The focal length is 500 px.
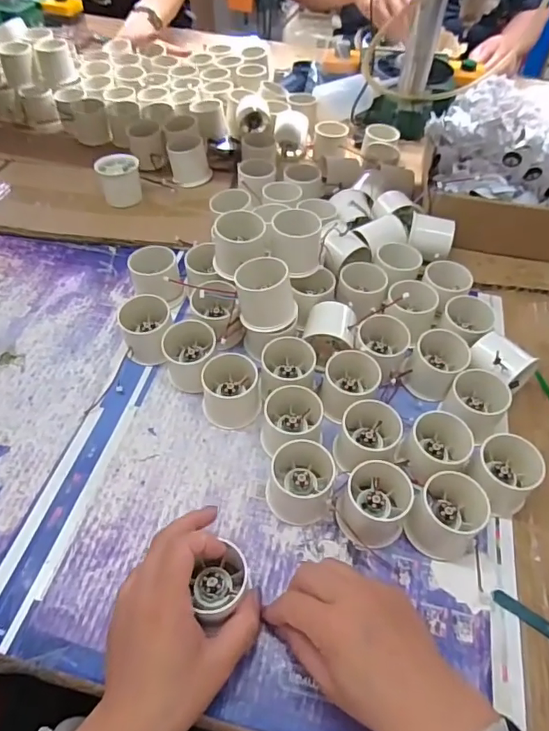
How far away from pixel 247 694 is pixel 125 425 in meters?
0.245

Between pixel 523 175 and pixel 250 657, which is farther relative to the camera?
pixel 523 175

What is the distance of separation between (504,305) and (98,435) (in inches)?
18.47

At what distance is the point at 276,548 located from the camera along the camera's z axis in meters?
0.406

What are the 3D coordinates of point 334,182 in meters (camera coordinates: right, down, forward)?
(0.083, -0.254, 0.694)

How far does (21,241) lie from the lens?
25.21 inches

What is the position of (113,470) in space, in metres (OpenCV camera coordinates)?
(-0.142, 0.093, 0.443)

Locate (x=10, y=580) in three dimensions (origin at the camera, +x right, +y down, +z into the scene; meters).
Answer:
(-0.201, 0.163, 0.379)

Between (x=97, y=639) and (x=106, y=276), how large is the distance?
0.389 metres

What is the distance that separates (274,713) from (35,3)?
1.367 meters

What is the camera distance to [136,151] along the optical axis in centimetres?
73.2

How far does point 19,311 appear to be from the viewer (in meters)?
0.566

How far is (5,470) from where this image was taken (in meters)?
0.440

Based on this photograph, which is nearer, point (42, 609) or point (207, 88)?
point (42, 609)

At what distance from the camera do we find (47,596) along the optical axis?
377 mm

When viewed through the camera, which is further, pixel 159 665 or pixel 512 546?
pixel 512 546

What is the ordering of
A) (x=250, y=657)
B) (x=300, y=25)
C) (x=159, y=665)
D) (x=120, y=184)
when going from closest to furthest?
(x=159, y=665) → (x=250, y=657) → (x=120, y=184) → (x=300, y=25)

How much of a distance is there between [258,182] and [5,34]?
565 mm

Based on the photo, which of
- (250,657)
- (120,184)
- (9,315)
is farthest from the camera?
(120,184)

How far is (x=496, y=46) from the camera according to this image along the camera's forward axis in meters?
1.058

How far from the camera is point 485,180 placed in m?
0.590

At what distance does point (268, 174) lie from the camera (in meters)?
0.679

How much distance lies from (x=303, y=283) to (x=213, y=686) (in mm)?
388
